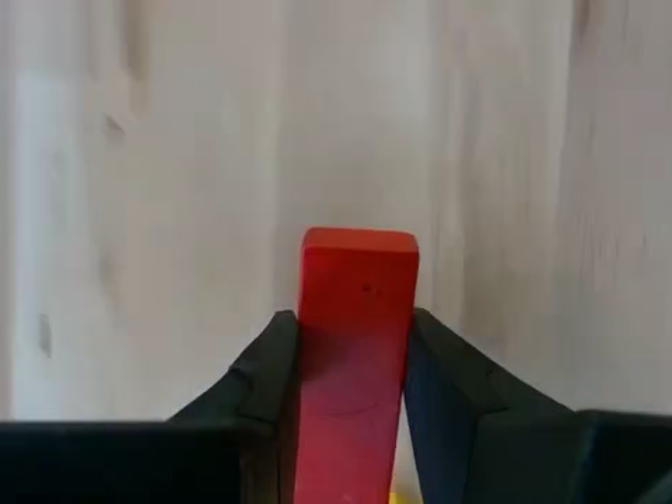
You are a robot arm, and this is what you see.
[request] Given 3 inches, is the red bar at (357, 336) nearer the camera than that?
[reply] No
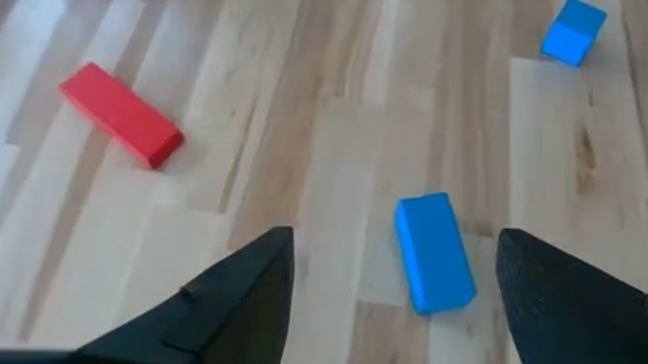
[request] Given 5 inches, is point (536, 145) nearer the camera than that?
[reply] No
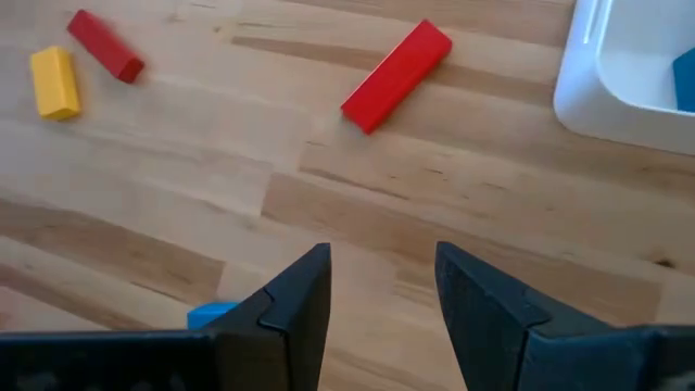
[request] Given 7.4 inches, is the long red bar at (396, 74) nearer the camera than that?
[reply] No
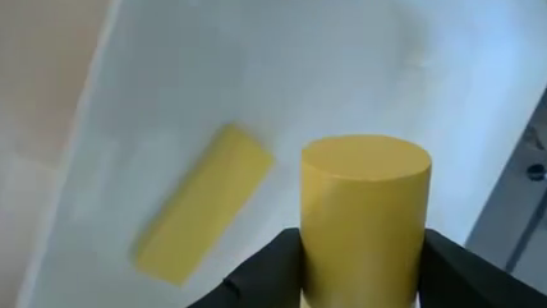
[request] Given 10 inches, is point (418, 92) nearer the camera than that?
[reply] Yes
